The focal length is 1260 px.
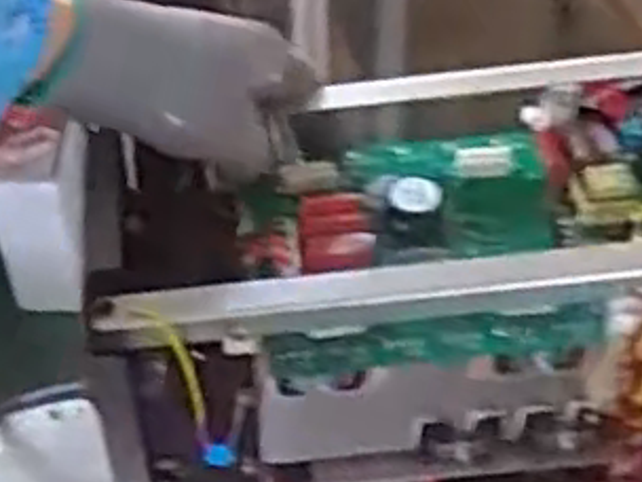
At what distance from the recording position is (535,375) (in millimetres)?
550

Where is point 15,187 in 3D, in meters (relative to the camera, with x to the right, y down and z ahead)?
(-0.386, -0.068, 1.562)

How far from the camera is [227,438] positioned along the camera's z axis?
0.544 meters

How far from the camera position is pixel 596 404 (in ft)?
1.893

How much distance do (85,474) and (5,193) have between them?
3.028ft

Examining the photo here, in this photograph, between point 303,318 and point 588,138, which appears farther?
point 588,138

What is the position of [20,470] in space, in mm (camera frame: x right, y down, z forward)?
(-178, 136, 734)

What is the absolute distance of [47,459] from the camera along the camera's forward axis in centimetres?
73.4

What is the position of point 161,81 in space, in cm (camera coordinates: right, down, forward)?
(-6.6, -6.6, 51.3)

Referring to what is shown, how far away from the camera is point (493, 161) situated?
1.971 ft

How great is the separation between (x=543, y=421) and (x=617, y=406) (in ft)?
0.110

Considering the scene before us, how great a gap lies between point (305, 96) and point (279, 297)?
0.113 m

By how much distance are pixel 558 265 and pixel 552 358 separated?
0.197 feet

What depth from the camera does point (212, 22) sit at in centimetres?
53.7

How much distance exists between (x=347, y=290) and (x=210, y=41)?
121 mm

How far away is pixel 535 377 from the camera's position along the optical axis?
1.821 ft

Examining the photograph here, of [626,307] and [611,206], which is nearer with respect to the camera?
[626,307]

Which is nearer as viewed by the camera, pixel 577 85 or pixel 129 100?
pixel 129 100

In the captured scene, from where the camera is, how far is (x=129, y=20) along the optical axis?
506mm

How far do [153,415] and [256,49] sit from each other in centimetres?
16.8

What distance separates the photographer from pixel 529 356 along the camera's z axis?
0.541m
